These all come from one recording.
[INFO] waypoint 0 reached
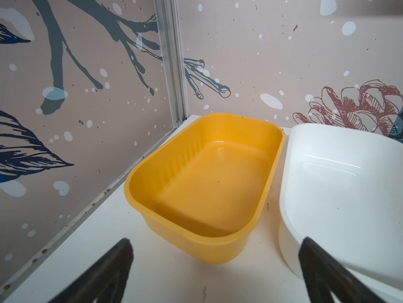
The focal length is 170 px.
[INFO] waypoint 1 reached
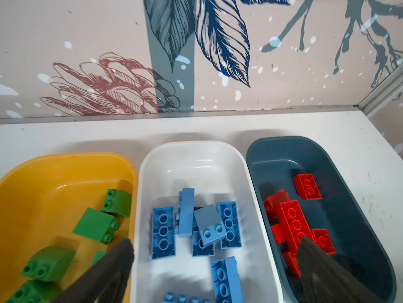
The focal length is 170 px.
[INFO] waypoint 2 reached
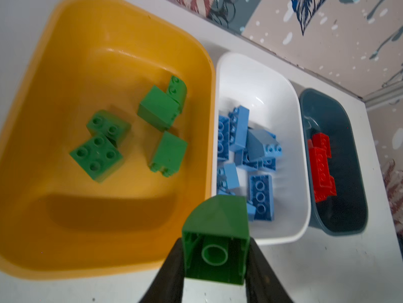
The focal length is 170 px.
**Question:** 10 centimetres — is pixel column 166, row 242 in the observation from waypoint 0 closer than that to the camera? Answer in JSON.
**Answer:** {"estimate": false}

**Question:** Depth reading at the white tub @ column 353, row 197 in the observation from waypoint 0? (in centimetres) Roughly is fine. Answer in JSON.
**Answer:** {"estimate_cm": 24}

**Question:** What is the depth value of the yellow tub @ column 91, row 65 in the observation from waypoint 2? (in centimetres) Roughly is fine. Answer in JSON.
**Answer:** {"estimate_cm": 22}

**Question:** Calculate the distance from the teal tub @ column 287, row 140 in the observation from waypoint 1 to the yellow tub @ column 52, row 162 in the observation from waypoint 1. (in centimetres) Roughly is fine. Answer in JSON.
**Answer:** {"estimate_cm": 38}

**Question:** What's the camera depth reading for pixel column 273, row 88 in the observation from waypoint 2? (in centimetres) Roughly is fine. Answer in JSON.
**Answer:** {"estimate_cm": 30}

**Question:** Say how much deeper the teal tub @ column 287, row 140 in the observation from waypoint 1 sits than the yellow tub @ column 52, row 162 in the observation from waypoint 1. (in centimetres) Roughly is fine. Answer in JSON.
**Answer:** {"estimate_cm": 6}

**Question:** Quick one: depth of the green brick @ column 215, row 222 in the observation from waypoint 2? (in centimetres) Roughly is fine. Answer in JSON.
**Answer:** {"estimate_cm": 8}

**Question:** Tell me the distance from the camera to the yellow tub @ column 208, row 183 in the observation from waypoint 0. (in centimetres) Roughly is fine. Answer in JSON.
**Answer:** {"estimate_cm": 29}

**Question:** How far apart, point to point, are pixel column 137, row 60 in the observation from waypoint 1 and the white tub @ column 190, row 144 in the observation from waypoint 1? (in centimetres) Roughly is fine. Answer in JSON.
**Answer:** {"estimate_cm": 19}

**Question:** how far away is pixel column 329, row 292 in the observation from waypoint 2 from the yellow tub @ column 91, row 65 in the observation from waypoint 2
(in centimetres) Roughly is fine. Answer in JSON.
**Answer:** {"estimate_cm": 52}

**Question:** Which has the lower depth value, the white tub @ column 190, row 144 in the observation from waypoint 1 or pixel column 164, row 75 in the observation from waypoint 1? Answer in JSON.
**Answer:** {"estimate": "white tub @ column 190, row 144 in the observation from waypoint 1"}

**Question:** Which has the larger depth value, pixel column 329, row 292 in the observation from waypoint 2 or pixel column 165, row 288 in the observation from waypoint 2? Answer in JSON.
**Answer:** {"estimate": "pixel column 329, row 292 in the observation from waypoint 2"}

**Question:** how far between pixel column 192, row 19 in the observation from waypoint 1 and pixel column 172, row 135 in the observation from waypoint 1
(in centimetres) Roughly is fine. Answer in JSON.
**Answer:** {"estimate_cm": 20}

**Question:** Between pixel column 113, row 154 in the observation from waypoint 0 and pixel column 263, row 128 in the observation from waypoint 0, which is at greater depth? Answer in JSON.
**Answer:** {"estimate": "pixel column 113, row 154 in the observation from waypoint 0"}

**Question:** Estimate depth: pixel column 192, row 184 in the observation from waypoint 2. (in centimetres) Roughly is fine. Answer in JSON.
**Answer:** {"estimate_cm": 21}

